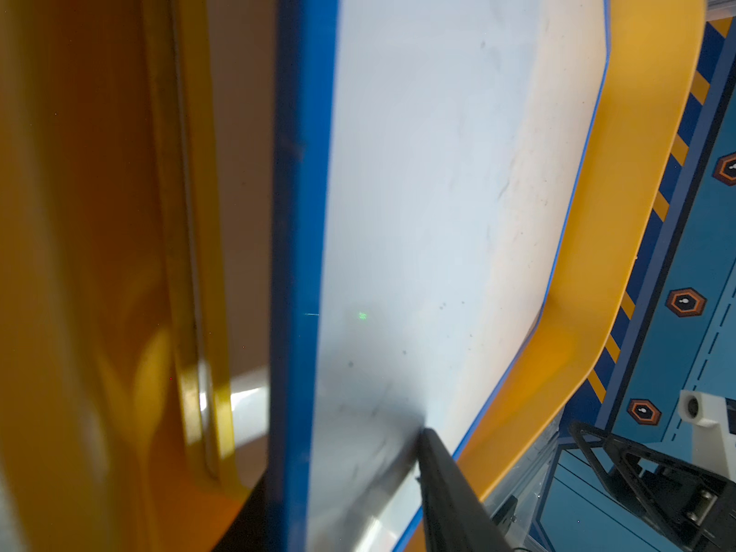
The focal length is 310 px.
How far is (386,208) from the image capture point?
5.4 centimetres

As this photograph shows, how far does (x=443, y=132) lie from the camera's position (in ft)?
0.201

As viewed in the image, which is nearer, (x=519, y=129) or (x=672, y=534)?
(x=519, y=129)

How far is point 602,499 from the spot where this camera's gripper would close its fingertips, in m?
0.793

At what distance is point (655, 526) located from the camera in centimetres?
29.1

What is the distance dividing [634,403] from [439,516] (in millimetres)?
699

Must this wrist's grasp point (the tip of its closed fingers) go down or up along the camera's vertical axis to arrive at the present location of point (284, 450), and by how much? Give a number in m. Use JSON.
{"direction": "up", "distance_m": 0.019}

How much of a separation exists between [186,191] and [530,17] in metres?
0.104

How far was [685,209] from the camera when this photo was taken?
49.1 cm

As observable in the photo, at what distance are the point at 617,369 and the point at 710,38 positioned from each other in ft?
1.637

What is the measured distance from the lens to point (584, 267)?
0.823ft

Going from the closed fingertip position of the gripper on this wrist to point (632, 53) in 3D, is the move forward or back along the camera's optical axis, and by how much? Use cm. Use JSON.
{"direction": "forward", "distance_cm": 10.3}

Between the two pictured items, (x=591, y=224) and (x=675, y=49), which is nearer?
(x=675, y=49)

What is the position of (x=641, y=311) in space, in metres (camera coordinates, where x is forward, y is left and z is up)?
(0.545, -0.473, -0.056)

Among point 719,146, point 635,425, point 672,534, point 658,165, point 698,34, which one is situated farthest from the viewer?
point 635,425

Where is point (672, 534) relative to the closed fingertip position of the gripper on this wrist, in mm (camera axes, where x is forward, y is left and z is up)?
(176, -262, -158)

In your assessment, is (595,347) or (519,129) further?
(595,347)

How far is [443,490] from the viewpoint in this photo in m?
0.070

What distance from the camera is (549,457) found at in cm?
65.7

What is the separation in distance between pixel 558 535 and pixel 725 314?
1.800 ft

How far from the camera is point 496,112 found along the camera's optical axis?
0.077m

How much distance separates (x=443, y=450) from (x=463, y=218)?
0.184ft

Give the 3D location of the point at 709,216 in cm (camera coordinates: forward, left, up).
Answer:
(47.4, -51.4, 8.4)

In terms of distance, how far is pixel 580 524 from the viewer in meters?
0.665

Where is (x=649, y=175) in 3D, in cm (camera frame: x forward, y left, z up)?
(21.6, -19.4, 6.5)

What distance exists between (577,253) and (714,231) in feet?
1.372

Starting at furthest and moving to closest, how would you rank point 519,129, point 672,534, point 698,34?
point 672,534 → point 698,34 → point 519,129
